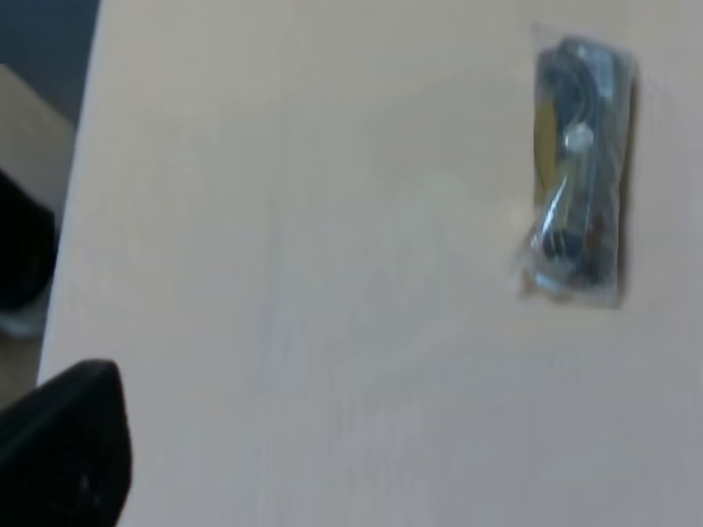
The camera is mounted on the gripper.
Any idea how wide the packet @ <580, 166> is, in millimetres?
40

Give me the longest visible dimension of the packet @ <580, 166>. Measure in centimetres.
11.7

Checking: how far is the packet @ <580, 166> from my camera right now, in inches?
13.6

